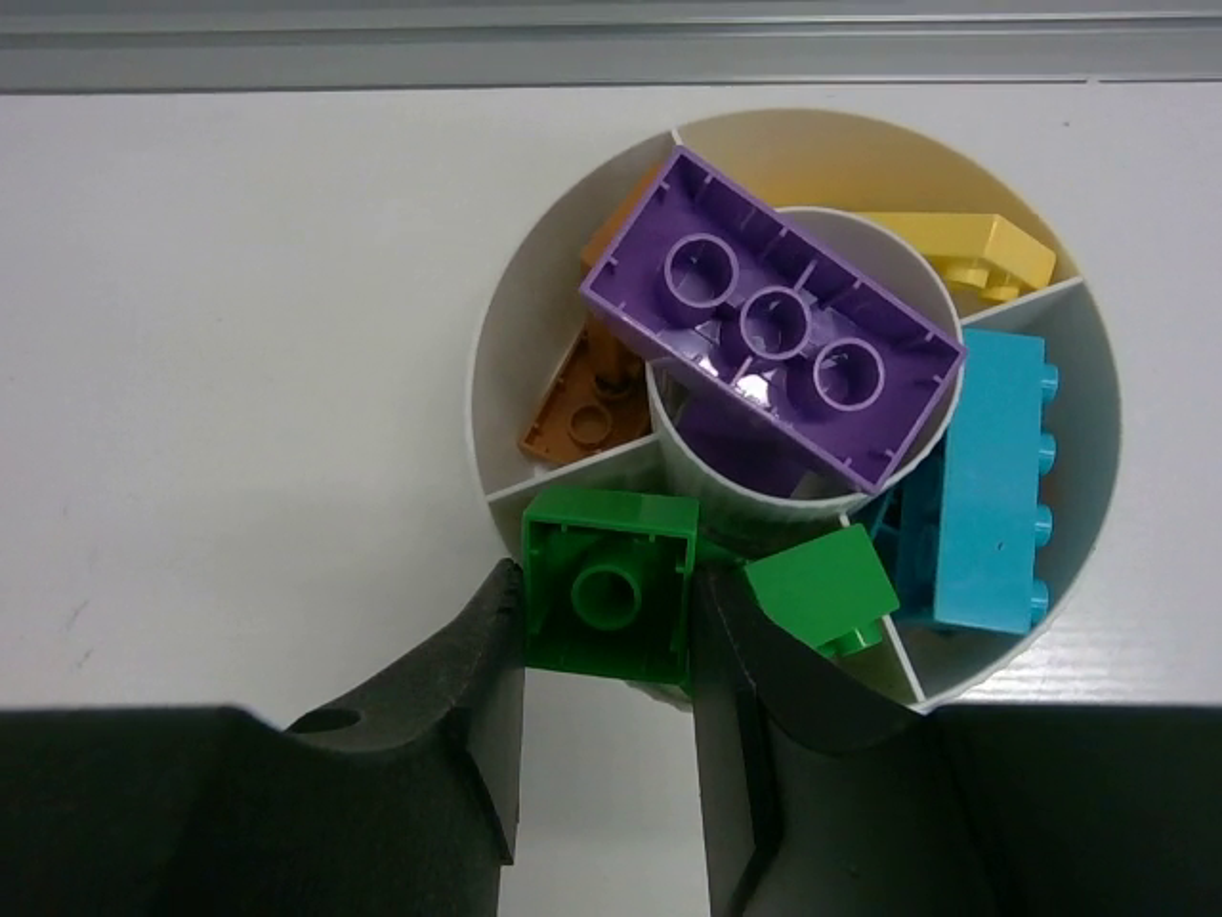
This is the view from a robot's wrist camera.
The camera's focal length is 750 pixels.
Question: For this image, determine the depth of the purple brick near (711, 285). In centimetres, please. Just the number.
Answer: 13.7

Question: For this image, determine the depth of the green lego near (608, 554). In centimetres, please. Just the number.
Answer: 13.3

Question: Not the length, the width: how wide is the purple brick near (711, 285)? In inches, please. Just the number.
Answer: 1.3

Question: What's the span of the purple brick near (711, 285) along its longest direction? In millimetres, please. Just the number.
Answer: 64

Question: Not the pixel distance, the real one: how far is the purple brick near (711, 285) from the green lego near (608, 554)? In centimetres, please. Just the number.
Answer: 5.2

